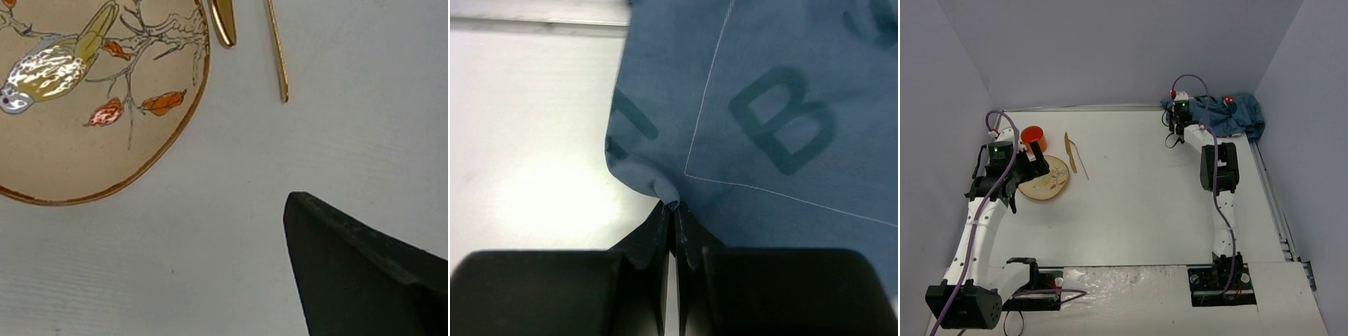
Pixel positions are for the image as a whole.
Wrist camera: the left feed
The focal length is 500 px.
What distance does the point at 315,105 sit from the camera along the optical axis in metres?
0.395

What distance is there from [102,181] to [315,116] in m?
0.174

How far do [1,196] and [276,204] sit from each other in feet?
0.655

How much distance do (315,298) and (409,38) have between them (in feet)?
1.153

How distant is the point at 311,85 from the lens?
39.3 centimetres

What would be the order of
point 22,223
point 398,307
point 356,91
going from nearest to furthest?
point 398,307 < point 22,223 < point 356,91

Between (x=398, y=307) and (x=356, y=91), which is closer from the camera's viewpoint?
(x=398, y=307)

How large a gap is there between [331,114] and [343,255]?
0.303m

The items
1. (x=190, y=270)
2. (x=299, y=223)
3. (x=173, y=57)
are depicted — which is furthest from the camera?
(x=190, y=270)

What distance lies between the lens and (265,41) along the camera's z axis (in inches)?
14.86

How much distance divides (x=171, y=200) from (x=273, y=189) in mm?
80

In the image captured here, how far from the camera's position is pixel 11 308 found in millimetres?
316

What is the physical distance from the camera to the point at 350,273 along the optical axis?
10.6 centimetres

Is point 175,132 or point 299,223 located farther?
point 175,132

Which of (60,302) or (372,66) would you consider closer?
(60,302)

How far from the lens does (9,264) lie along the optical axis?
31.5 cm

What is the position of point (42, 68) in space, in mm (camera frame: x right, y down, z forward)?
(-120, -66, 314)

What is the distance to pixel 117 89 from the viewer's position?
1.092 feet

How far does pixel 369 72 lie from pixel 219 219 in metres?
0.171

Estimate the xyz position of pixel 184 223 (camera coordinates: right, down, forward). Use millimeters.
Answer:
(-29, 40, 359)

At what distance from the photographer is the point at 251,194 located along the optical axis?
14.88 inches

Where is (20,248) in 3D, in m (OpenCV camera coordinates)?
(-0.134, 0.053, 0.317)

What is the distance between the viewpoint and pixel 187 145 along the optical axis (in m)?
0.358
